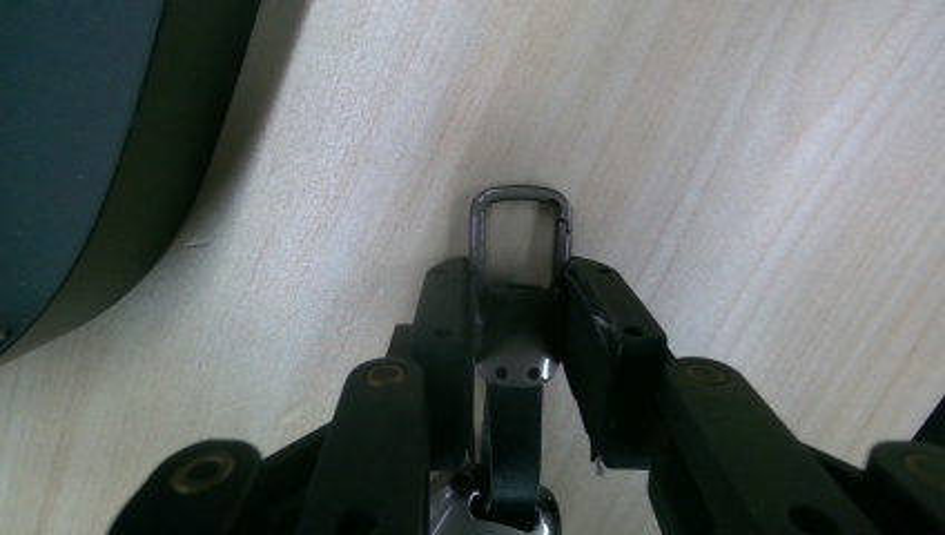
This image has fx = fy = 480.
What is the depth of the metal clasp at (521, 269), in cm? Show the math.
True size: about 4.1 cm
Edges: (521, 186), (521, 386)
Apparent size = 386 - 186 = 200 px
Distance from the camera = focal length * true size / apparent size = 480 * 4.1 / 200 = 9.8 cm
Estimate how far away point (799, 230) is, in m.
0.11
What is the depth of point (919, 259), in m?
0.11
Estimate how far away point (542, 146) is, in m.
0.10
